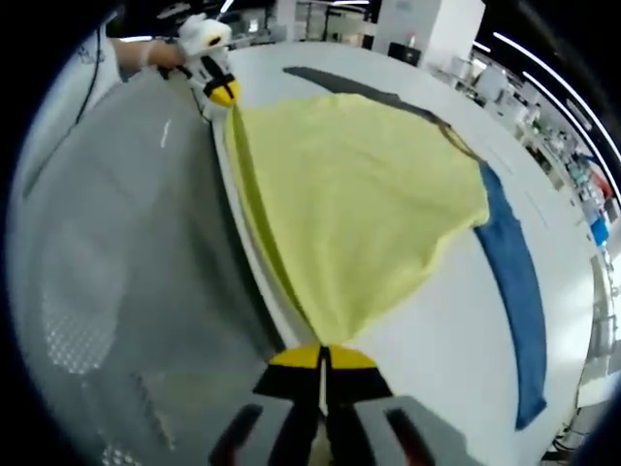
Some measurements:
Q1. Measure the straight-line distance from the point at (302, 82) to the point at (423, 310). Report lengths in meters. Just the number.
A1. 0.513

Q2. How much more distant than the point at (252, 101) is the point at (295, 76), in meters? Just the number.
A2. 0.089

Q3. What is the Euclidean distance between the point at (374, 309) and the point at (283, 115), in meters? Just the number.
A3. 0.301

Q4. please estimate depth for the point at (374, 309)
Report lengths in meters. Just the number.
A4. 0.149

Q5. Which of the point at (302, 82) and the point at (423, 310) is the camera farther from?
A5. point at (302, 82)

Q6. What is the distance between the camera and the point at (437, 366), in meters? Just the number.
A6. 0.131

